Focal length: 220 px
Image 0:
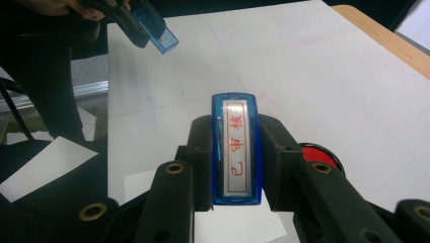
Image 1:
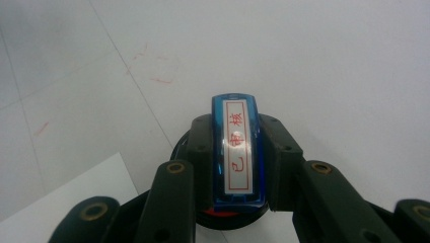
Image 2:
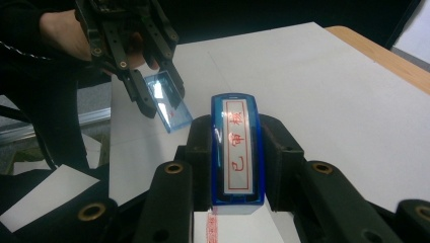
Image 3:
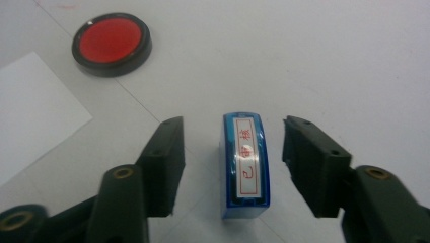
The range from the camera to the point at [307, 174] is 8.0 centimetres.
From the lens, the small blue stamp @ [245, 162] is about 10.0 centimetres away.
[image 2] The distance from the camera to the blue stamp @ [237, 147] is 8.4 centimetres.
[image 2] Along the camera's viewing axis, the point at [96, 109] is 135.9 centimetres out.
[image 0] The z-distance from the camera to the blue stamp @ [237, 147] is 8.7 centimetres.
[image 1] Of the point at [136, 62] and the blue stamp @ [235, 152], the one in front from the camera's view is the blue stamp @ [235, 152].
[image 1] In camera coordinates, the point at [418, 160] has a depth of 13.8 centimetres.
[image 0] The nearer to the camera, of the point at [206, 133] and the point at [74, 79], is the point at [206, 133].
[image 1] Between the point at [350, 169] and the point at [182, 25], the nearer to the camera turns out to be the point at [350, 169].
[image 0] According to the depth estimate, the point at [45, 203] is 23.3 centimetres from the camera.
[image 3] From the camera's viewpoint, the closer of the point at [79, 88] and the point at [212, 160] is the point at [212, 160].
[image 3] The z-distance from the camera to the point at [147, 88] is 18.7 centimetres.
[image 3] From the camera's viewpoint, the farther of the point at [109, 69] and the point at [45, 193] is the point at [109, 69].
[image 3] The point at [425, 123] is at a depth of 17.1 centimetres.
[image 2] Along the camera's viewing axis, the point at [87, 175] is 31.1 centimetres out.
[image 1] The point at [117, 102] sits 17.8 centimetres from the camera.
